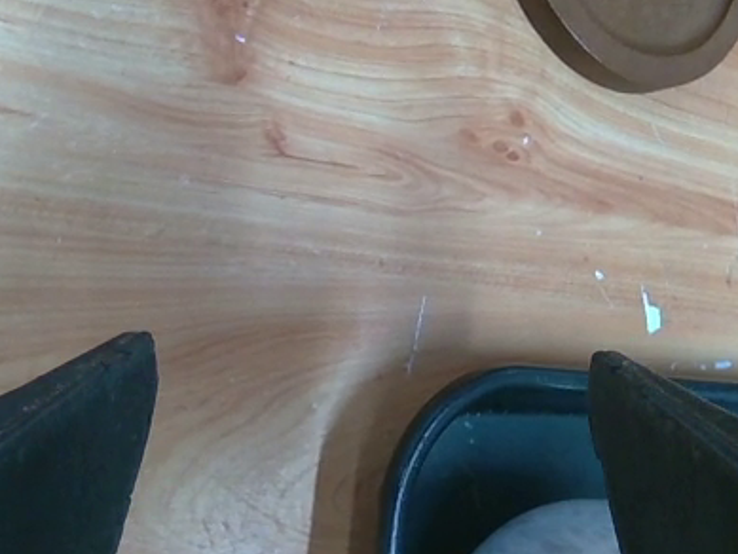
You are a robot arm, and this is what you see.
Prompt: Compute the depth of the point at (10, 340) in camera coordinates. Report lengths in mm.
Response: The depth is 161 mm.

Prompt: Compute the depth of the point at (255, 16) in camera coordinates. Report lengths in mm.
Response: The depth is 186 mm.

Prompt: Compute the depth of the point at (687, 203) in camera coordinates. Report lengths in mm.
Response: The depth is 260 mm.

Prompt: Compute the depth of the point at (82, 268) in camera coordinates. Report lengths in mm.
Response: The depth is 168 mm.

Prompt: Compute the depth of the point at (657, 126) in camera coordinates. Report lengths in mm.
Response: The depth is 253 mm.

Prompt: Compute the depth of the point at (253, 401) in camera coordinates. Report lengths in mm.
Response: The depth is 187 mm.

